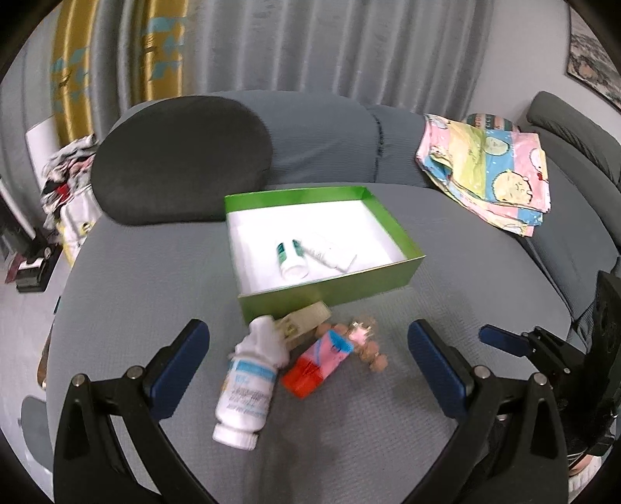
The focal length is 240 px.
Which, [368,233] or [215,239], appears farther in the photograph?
[368,233]

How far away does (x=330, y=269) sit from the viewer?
345mm

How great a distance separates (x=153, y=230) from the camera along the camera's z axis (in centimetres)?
36.9

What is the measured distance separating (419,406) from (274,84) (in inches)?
40.83

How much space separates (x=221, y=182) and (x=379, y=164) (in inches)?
18.09

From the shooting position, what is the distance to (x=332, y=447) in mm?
187

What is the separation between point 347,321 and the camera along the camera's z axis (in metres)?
0.308

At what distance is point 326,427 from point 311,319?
0.415 feet

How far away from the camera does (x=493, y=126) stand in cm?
72.0

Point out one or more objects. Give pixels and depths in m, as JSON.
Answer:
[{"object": "dark round cushion", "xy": [183, 155], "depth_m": 0.357}, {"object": "green box", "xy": [392, 223], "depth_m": 0.379}, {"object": "folded colourful cloth", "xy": [489, 171], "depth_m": 0.642}, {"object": "blue label", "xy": [247, 392], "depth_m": 0.186}]

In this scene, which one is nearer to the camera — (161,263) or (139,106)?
(161,263)

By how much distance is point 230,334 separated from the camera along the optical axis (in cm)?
27.0

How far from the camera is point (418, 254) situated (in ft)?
1.084

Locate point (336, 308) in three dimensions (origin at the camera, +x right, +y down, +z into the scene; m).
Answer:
(0.034, 0.076, 0.321)

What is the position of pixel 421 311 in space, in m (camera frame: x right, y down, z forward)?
(0.169, 0.089, 0.334)

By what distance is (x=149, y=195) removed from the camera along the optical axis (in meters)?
0.342

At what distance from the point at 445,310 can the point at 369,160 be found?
1.514 ft

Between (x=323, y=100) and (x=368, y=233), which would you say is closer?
(x=368, y=233)
